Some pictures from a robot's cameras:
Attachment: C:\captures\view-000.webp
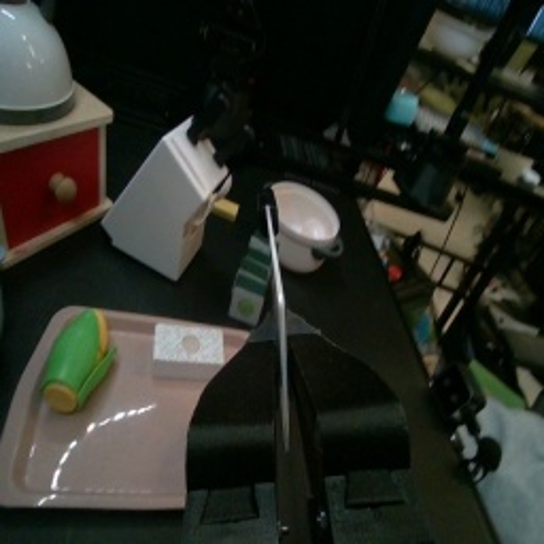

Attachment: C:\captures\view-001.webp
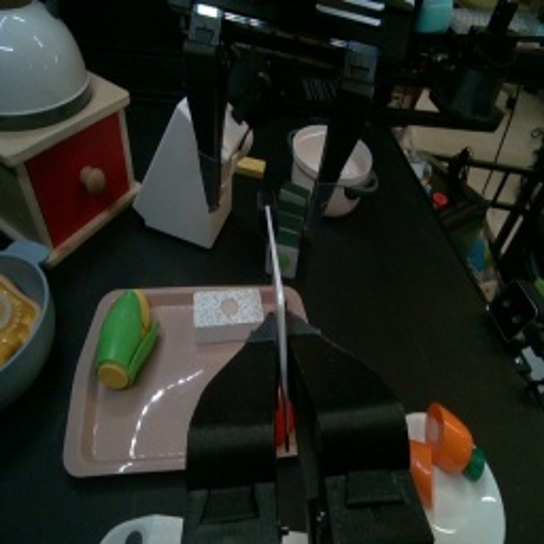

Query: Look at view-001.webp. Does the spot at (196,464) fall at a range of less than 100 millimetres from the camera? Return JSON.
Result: {"value": true}
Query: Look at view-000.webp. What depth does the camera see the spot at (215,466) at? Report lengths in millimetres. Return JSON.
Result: {"value_mm": 70}
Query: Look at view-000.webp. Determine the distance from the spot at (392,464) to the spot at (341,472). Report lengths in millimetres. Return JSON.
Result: {"value_mm": 11}
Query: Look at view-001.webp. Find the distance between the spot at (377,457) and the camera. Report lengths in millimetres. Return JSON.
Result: {"value_mm": 72}
